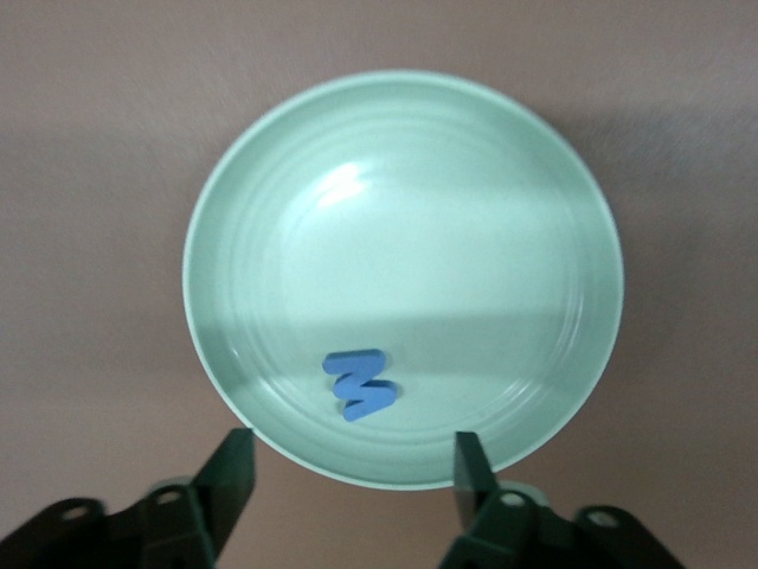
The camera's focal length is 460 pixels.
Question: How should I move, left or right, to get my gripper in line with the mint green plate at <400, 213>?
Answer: I'd say right.

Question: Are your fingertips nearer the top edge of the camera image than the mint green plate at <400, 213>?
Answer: No.

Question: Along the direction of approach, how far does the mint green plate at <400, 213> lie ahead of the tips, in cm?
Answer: Estimated 6.3 centimetres.

